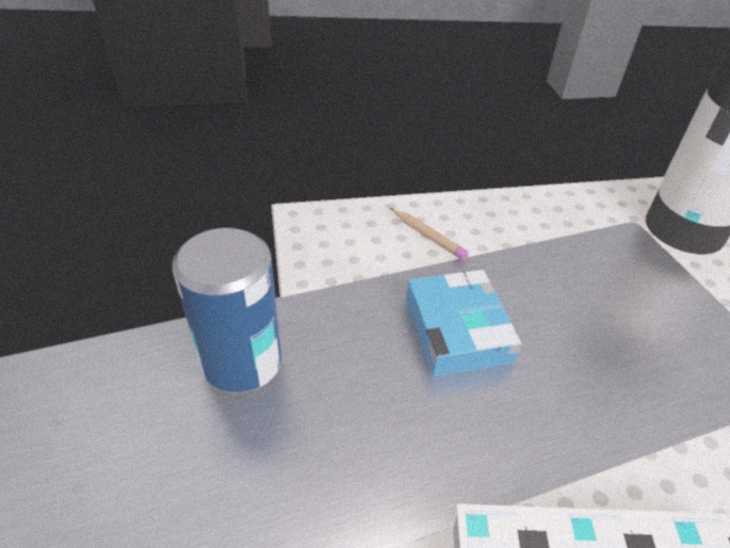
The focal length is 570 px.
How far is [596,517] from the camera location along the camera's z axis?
1.171 ft

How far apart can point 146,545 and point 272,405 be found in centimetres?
12.7

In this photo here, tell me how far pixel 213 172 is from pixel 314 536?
59.28 inches

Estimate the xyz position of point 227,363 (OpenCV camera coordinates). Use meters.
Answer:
(-0.102, 0.066, 0.426)

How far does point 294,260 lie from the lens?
57.3 cm

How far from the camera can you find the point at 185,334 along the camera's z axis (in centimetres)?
50.0

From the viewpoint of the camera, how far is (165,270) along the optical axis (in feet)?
4.699

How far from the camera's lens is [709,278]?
57.5 cm

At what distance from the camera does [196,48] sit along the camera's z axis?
6.189 feet

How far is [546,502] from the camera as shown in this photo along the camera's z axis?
1.314 feet

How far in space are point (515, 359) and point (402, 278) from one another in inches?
5.41

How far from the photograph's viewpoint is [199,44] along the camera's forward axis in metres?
1.879

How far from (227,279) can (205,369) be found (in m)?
0.103

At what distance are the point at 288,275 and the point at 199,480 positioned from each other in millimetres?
214

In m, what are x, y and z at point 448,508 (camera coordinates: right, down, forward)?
(0.059, 0.165, 0.395)

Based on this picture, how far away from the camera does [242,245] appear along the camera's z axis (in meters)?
0.402

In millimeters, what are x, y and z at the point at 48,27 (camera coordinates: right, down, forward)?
(-1320, -1029, 2438)
